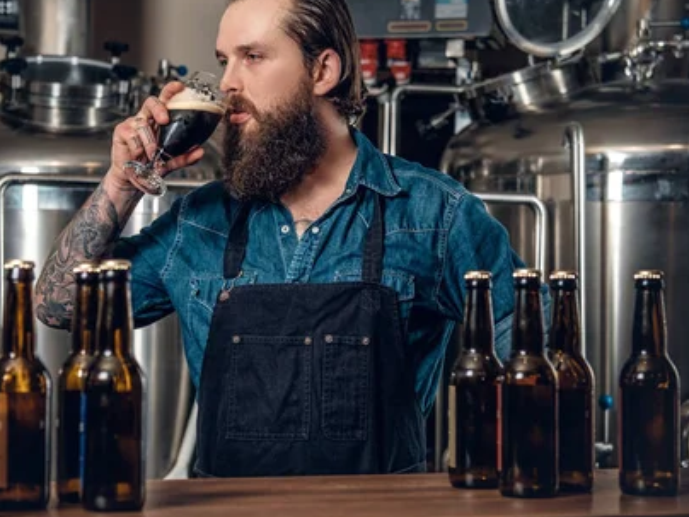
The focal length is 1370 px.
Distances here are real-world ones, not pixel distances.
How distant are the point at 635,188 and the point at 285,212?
5.60 ft

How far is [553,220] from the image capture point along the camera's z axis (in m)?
3.79

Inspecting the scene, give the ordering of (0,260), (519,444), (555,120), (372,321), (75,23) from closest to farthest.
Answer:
(519,444)
(372,321)
(0,260)
(555,120)
(75,23)

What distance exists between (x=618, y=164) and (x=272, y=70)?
1.68 m

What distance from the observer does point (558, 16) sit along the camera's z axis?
14.1 ft

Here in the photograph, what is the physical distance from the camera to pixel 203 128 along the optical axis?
1.91 metres

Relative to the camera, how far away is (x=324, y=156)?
2.31m

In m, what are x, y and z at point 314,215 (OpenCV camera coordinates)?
(-0.05, -0.07, 2.24)

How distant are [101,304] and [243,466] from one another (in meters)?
0.71

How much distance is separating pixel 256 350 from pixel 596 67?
2.37 metres

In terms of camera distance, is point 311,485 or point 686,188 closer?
point 311,485

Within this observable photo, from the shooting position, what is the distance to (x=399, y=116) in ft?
17.3

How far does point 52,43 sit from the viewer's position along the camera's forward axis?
178 inches

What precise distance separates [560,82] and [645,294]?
2553mm

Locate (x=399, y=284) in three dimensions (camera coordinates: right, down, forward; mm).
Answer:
(87, 40, 2152)

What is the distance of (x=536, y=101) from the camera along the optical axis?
406 cm

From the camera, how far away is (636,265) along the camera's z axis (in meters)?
3.70

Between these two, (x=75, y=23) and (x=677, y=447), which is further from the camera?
(x=75, y=23)

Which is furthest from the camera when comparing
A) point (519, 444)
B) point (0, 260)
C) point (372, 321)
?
point (0, 260)

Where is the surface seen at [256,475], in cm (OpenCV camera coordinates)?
(-13, 32, 205)

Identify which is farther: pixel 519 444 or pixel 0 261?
pixel 0 261

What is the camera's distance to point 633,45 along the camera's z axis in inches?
159

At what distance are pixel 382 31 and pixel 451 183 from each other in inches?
101
